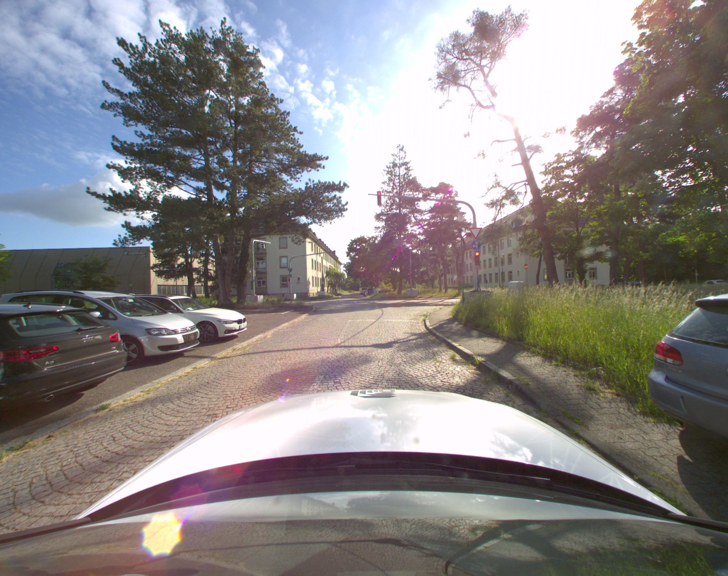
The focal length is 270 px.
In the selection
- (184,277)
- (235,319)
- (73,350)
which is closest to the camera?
(73,350)

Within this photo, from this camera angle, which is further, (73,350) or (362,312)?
(362,312)

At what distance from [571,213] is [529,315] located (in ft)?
73.4

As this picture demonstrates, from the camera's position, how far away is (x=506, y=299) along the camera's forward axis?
9036 mm

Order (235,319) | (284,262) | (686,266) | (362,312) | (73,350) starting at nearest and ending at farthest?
1. (73,350)
2. (235,319)
3. (362,312)
4. (284,262)
5. (686,266)

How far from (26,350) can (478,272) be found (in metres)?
75.5

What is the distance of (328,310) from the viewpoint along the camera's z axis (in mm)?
20127

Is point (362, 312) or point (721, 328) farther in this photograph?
point (362, 312)

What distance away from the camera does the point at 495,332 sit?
7689mm

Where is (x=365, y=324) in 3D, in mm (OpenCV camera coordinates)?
(-153, 1593, 11407)

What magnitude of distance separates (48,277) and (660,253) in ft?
410

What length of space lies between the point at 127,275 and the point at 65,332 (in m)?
60.3

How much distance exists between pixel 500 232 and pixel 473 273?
58.4 metres

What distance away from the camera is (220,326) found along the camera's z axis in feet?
27.8

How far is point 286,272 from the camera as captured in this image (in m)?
49.5

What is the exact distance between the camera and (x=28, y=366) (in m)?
3.31

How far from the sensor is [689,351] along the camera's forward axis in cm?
234

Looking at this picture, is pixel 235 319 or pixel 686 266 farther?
pixel 686 266

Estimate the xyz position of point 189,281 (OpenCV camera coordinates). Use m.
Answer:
(-25.95, -0.72, 39.37)

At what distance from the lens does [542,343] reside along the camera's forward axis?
18.6 ft

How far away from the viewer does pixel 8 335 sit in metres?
3.37

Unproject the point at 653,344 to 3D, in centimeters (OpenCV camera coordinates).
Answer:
(287, 57, 275)

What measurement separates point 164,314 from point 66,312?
3.13 m
